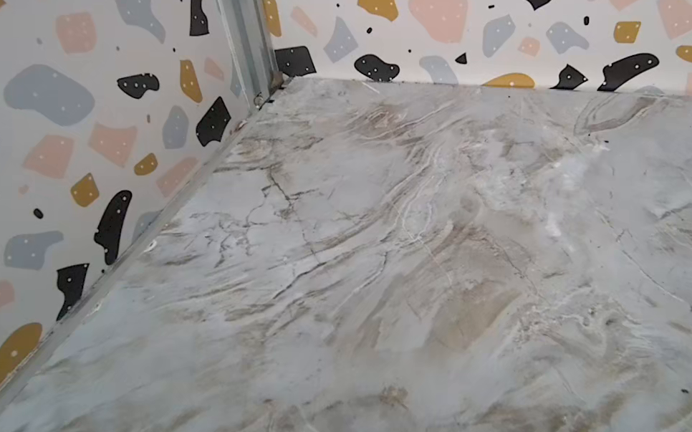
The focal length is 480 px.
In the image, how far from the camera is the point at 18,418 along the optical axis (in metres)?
0.25

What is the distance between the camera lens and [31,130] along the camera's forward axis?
1.106 feet

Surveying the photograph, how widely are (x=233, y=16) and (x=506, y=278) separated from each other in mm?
377

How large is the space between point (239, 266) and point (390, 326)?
10.6cm

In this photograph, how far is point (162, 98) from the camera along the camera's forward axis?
0.44m

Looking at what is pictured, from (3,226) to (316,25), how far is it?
0.32 metres

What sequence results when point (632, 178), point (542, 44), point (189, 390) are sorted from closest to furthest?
point (189, 390) < point (632, 178) < point (542, 44)

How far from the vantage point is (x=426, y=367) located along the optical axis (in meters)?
0.23

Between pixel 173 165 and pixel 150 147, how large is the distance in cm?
3.1

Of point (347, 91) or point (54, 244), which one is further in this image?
point (347, 91)

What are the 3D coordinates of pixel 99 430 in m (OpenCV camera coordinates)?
(-0.112, 0.093, 0.240)

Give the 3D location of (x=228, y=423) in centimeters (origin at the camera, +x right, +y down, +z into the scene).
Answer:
(-5.2, 8.9, 23.1)

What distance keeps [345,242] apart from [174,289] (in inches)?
4.15

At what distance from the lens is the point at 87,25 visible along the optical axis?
14.34 inches

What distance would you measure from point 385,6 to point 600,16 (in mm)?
200

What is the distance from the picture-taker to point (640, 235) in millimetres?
274

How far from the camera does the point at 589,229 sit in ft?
0.93

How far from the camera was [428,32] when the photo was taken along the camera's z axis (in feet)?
1.53

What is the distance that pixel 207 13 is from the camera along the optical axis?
1.559ft

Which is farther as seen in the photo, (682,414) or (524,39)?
(524,39)

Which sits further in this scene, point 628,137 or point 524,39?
point 524,39

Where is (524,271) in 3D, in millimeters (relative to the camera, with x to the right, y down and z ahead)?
(103, 30, 268)

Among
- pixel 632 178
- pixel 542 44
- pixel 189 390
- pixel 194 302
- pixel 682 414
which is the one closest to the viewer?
pixel 682 414
